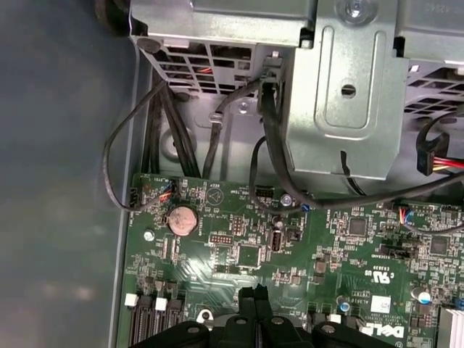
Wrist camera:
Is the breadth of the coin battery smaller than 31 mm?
Yes

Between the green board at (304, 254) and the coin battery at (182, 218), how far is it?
90 mm

